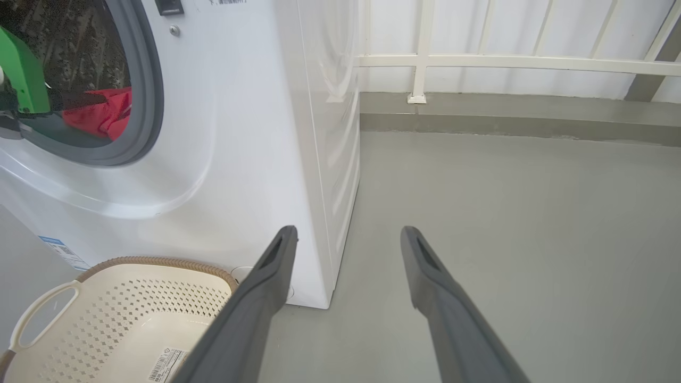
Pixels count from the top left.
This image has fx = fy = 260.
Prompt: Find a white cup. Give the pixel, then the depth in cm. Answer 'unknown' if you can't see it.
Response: unknown

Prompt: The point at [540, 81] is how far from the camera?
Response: The depth is 105.6 cm.

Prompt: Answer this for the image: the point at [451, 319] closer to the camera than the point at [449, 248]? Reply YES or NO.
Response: YES.

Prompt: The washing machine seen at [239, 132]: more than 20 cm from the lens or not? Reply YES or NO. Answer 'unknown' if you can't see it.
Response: YES.

